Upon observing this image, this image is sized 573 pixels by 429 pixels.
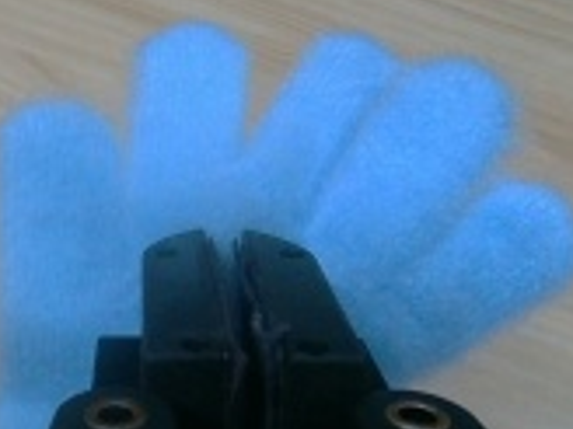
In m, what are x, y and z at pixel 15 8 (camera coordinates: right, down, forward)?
(-0.114, -0.087, 0.311)

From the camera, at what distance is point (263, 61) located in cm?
30.8

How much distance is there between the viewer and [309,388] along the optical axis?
0.256ft

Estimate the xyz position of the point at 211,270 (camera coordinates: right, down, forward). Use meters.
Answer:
(-0.010, 0.007, 0.096)

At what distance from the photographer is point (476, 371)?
23.8cm

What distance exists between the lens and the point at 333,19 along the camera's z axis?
328mm

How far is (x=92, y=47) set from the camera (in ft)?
0.990

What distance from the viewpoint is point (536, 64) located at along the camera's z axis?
0.324 m

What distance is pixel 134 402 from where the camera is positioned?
7.2 cm

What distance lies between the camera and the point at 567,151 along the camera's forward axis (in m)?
0.297

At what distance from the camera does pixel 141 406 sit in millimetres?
72

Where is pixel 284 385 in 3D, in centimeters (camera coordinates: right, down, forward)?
(0.0, 1.7, 7.8)
